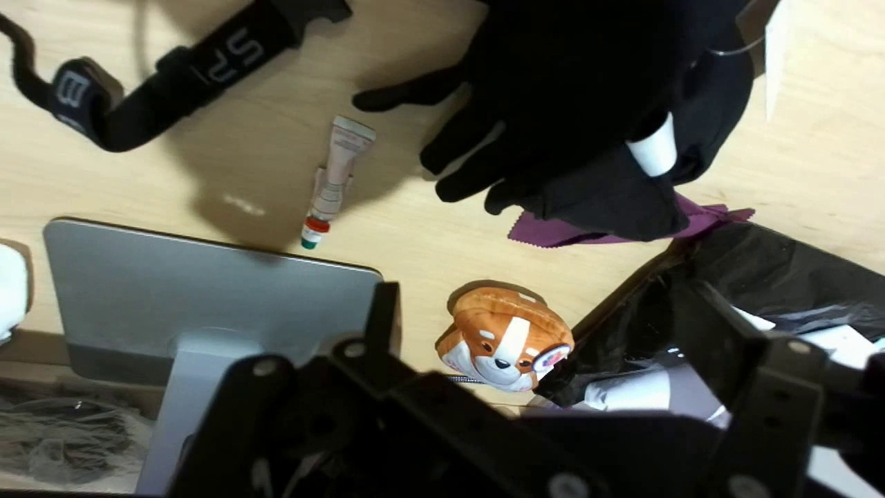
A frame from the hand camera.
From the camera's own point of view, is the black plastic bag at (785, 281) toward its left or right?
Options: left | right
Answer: right
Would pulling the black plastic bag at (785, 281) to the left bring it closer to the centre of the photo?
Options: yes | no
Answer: yes
